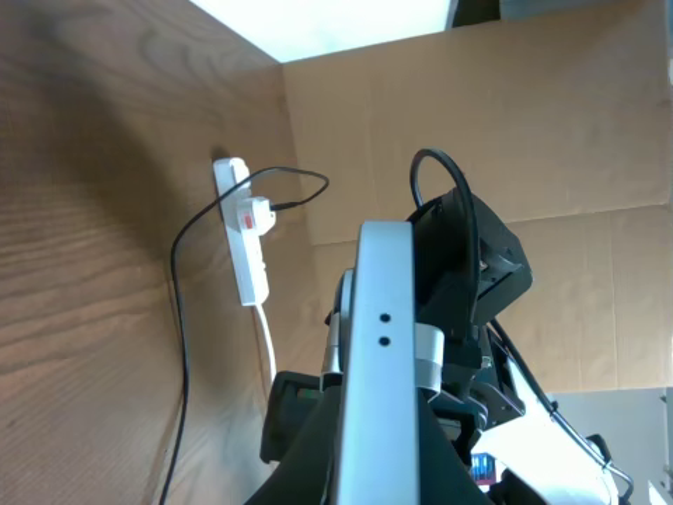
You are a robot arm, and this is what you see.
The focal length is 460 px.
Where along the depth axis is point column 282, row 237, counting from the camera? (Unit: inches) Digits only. 34.9
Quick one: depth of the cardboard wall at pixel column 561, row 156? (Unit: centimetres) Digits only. 90.7
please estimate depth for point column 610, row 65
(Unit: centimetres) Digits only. 85.1
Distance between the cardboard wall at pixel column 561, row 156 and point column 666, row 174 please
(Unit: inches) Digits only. 8.3
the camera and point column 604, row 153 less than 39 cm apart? no
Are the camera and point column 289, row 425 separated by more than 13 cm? yes
